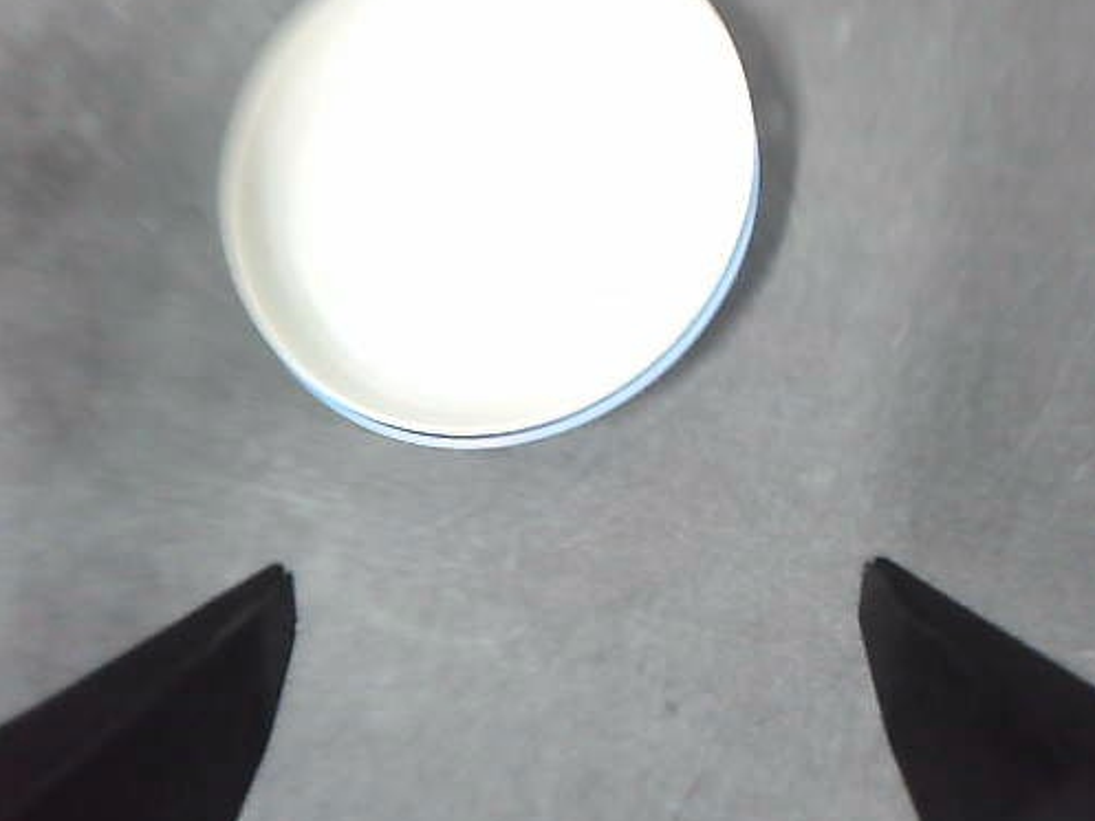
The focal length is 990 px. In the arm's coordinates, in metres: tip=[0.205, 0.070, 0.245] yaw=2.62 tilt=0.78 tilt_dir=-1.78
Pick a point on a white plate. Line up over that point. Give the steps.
White plate: pixel (494, 177)
Going straight down, the gripper lands at: (771, 684)
Gap right in the picture: about -0.095 m
Gap up in the picture: about 0.190 m
Picture right, in the arm's axes = (cos(yaw), sin(yaw)) = (cos(2.62), sin(2.62)) = (-0.867, 0.498)
Picture up, in the arm's axes = (-sin(yaw), cos(yaw)) = (-0.498, -0.867)
Move = gap right * picture right + gap up * picture up = -0.095 * (-0.867, 0.498) + 0.190 * (-0.498, -0.867) = (-0.012, -0.212) m
New position = tip + move = (0.205, 0.070) + (-0.012, -0.212) = (0.193, -0.142) m
Length of the move = sqrt((-0.012)^2 + (-0.212)^2) = 0.212 m
Lined up to begin with (within 0.02 m)? 0.212 >= 0.02, so no
